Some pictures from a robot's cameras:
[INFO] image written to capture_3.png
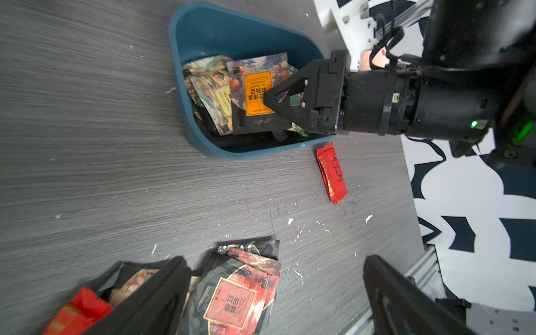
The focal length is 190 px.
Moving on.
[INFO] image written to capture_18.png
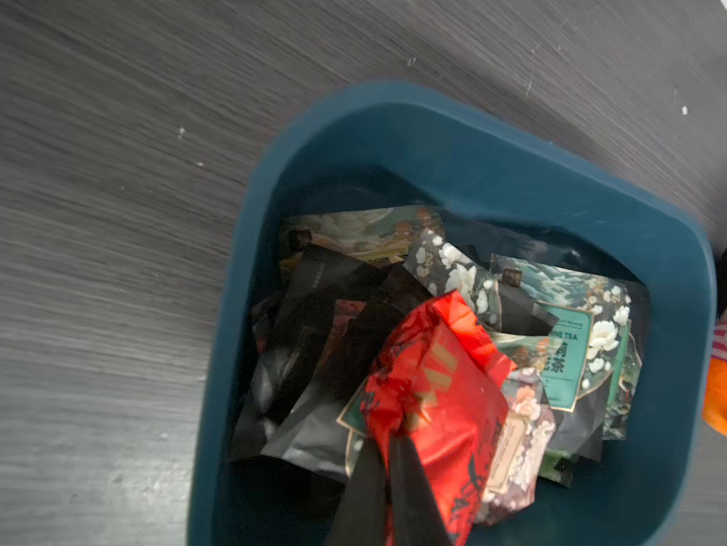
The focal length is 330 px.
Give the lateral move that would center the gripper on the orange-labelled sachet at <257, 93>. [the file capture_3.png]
1.7 centimeters left

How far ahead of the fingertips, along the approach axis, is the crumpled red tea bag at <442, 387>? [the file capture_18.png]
0.6 centimeters

